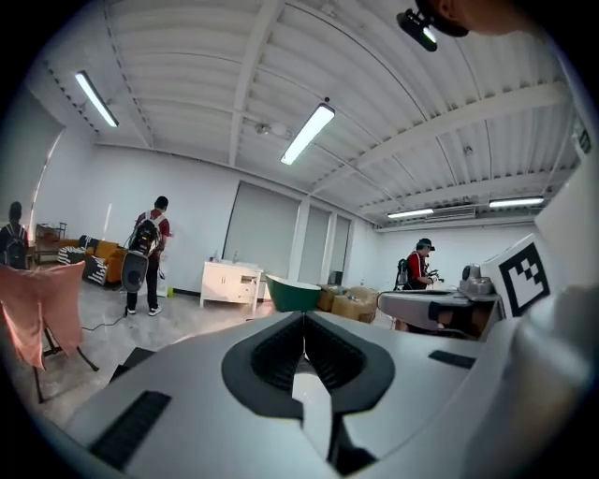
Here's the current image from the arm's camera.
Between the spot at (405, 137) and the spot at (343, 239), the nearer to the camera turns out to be the spot at (405, 137).
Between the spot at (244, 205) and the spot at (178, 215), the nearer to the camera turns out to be the spot at (178, 215).
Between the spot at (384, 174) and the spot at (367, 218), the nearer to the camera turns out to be the spot at (384, 174).
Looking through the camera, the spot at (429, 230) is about 3.16 meters away.
